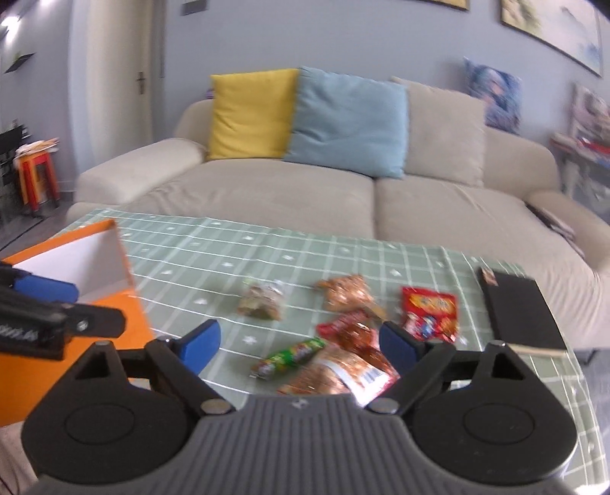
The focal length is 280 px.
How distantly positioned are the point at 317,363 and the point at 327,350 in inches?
0.84

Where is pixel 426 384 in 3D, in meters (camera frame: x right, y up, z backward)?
(0.032, -0.033, -0.064)

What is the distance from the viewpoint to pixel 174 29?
44.06 inches

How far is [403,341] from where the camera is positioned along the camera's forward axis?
10.1cm

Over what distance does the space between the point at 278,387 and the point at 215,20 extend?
1658 millimetres

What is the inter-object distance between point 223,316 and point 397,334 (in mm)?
296

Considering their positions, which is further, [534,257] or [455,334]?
[534,257]

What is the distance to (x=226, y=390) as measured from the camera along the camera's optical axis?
269mm

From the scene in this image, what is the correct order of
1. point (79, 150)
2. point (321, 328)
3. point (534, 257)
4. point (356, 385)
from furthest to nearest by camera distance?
point (79, 150), point (534, 257), point (321, 328), point (356, 385)

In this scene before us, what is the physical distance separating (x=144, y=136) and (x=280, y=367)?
302.2 cm

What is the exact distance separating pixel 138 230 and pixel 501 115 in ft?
4.827

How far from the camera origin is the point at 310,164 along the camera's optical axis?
97.1 cm

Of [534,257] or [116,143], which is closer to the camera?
[534,257]

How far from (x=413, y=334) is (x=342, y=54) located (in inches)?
50.61

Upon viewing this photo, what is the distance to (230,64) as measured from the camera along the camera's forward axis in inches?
46.93

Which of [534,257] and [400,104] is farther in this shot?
[400,104]

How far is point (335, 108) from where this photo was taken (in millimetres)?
910

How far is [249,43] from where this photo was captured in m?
1.122

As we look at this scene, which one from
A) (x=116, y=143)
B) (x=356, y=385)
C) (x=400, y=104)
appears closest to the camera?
(x=356, y=385)

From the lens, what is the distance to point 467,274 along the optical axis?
46.2cm

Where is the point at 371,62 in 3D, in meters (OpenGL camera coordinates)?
(0.325, 0.898, -1.069)

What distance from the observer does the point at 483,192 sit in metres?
0.859

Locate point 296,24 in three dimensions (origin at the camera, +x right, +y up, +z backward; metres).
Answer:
(-0.024, 1.115, -1.037)
